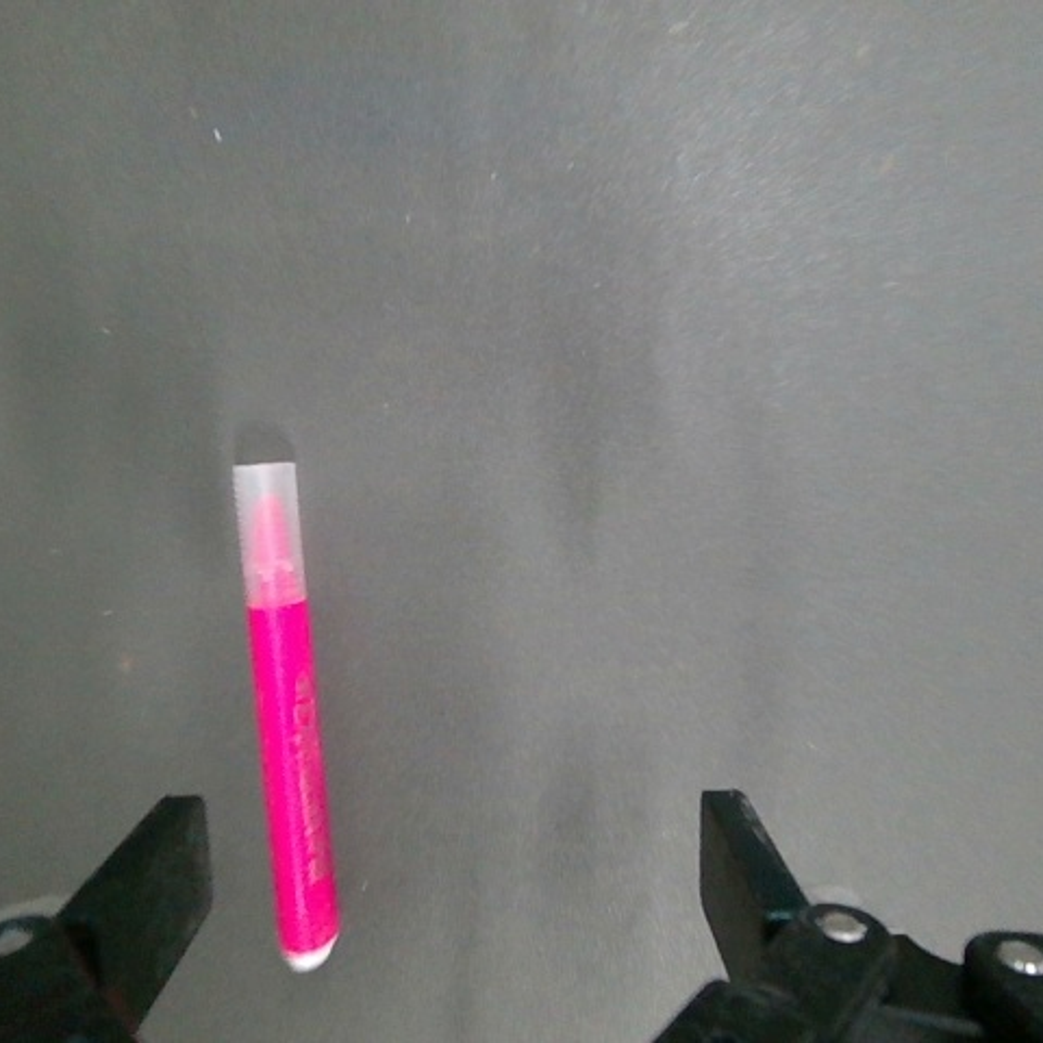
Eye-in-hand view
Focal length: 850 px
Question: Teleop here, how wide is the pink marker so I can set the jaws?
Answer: around 0.015 metres

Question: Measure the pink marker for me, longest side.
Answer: around 0.132 metres

